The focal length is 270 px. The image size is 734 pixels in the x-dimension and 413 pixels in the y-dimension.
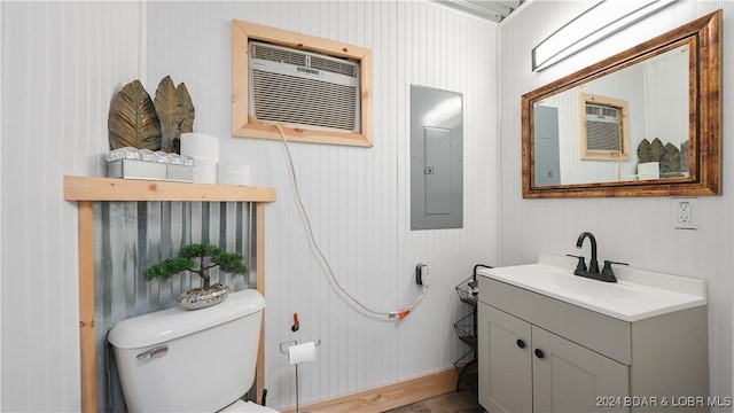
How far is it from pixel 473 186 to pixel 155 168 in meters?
1.65

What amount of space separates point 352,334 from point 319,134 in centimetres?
107

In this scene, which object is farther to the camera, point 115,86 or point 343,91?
point 343,91

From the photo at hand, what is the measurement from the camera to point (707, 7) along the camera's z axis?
96cm

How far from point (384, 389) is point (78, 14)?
6.54 feet

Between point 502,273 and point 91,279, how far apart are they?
63.6 inches

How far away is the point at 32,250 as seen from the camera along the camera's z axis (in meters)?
0.67

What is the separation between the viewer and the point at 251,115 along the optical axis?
1.31 metres

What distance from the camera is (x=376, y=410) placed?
1485mm

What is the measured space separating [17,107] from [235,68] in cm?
76

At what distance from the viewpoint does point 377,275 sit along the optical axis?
153 cm

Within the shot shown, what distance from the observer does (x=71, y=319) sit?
0.80 meters

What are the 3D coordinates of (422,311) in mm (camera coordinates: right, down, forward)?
(334, 629, 1636)

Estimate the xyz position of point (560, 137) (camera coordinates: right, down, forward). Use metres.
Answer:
(1.04, -0.37, 1.46)

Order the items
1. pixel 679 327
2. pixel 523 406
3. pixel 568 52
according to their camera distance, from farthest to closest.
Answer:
pixel 568 52
pixel 523 406
pixel 679 327

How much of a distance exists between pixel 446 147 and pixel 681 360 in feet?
4.26

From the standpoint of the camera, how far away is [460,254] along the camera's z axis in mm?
1744

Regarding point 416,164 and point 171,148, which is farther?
point 416,164

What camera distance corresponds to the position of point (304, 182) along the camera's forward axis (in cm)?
138

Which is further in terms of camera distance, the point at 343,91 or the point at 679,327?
the point at 343,91

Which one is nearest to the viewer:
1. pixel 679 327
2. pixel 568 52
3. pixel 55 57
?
pixel 55 57

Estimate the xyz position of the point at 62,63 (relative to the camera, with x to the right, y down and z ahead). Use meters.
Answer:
(-0.85, -0.40, 0.76)

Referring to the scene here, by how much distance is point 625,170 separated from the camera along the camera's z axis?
46.1 inches
